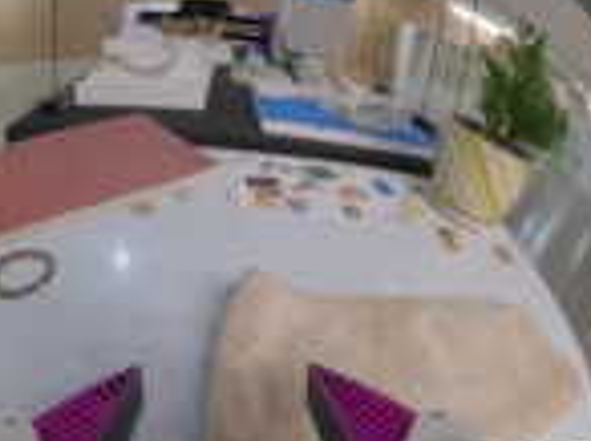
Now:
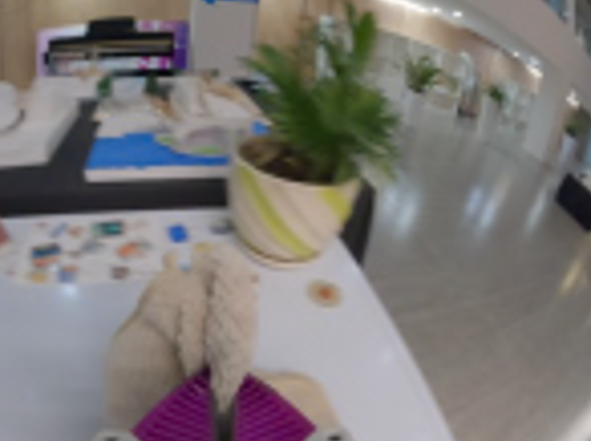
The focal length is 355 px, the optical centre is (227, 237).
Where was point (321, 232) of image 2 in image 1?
[510, 201]
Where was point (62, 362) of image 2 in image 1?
[331, 285]
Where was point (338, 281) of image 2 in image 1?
[507, 246]
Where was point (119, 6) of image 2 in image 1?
out of view
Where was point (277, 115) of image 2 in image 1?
[494, 98]
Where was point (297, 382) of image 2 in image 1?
[521, 310]
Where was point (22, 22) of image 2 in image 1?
out of view
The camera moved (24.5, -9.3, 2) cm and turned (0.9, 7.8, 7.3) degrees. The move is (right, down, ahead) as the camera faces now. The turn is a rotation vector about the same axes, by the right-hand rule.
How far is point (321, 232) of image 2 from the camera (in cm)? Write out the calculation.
Same point in image 1: (510, 201)
Lens distortion: too large to triangulate
Estimated depth ≈ 44.7 cm
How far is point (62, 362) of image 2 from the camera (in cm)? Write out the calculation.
Same point in image 1: (331, 285)
Lens distortion: too large to triangulate
Estimated depth ≈ 34.3 cm
